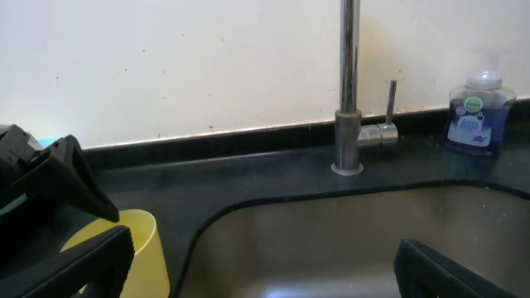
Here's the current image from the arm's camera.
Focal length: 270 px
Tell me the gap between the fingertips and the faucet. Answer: 0.309 metres
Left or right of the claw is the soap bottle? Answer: right
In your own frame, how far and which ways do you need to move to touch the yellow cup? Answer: 0.097 metres to the left, 0.122 metres down, 0.074 metres forward
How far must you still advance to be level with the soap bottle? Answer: 0.310 metres
